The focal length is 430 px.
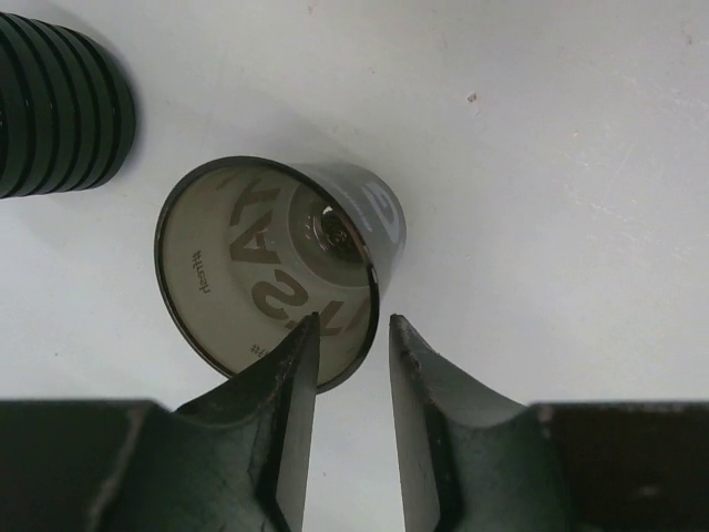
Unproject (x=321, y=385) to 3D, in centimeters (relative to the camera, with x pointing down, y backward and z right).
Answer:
(4.1, -15.5, -1.3)

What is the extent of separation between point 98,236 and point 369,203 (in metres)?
0.233

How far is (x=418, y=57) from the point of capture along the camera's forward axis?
19.3cm

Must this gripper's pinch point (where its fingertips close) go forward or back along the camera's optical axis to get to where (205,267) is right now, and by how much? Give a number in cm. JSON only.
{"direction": "forward", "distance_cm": 3.0}

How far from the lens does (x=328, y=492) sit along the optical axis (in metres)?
0.308

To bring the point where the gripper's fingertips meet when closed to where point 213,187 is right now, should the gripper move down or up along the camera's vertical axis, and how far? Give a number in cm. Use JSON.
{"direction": "up", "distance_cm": 4.7}

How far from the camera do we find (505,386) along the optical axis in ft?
0.764

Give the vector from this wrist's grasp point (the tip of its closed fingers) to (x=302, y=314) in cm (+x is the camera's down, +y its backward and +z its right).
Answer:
(0.3, -5.4, -2.4)

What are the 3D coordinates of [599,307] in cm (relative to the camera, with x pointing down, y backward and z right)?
(1.8, -20.2, 11.4)

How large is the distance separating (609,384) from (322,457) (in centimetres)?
18.6

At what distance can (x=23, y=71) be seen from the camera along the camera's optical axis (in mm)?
192

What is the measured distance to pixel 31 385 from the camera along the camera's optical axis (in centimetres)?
39.6

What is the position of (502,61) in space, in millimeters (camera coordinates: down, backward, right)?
(-88, -182, 61)

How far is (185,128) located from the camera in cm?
24.6

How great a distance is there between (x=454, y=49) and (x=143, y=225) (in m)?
0.217

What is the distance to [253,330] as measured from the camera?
0.608 ft

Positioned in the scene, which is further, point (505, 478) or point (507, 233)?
point (507, 233)

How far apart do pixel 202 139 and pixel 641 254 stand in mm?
231

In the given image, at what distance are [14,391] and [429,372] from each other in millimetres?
479

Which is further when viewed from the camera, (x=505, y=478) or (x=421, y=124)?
(x=421, y=124)

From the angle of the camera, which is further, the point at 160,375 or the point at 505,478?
the point at 160,375

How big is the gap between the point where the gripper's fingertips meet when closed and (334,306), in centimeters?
6.1

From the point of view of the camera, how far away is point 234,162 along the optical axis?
0.449 ft

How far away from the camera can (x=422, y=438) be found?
66mm

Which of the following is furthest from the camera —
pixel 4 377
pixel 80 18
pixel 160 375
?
pixel 4 377

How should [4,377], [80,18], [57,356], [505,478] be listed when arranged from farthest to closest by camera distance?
[4,377]
[57,356]
[80,18]
[505,478]

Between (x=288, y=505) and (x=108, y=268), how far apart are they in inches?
11.26
